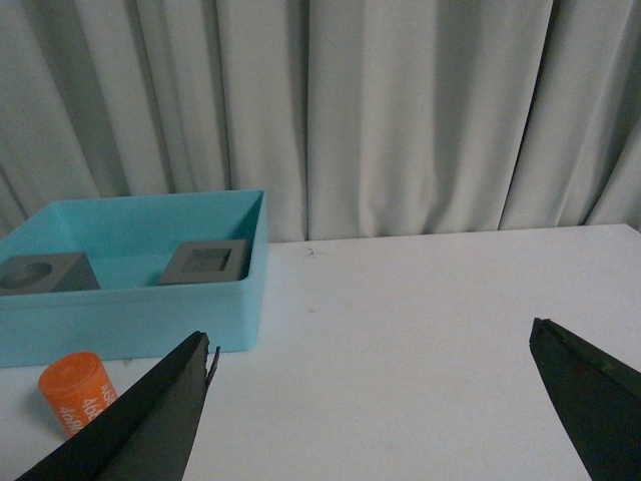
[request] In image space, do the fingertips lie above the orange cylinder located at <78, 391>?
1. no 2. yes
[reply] 2
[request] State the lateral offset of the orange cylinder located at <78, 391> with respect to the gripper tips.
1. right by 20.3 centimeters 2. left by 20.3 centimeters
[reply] 2
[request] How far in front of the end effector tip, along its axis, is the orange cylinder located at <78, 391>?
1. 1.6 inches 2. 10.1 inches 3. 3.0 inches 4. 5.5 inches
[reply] 4
